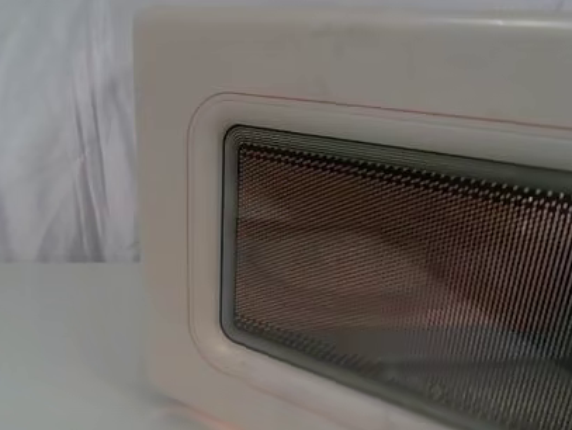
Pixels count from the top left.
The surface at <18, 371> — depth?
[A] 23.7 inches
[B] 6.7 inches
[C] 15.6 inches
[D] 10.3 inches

C

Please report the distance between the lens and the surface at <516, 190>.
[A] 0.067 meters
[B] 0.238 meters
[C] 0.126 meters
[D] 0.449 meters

B

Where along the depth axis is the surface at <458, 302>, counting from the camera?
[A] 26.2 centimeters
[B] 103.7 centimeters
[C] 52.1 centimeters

A

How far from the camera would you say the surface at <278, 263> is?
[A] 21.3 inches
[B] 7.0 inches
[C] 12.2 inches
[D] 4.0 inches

C

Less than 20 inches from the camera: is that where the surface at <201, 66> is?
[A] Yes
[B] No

A

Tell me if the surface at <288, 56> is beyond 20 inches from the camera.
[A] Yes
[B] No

B

